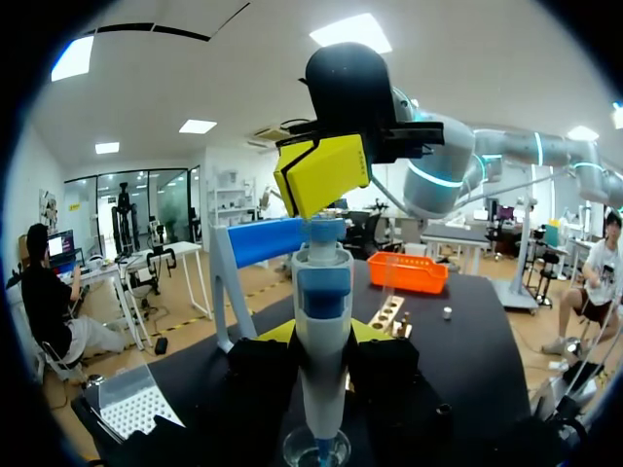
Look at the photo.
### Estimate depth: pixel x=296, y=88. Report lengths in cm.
Close to 215.8 centimeters.

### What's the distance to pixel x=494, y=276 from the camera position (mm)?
The depth is 2467 millimeters.

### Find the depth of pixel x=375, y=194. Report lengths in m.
I'd say 5.522 meters.

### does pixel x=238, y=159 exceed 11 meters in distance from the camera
no

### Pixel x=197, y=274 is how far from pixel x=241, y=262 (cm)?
I get 333.7 centimeters.

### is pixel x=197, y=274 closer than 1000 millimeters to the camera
no

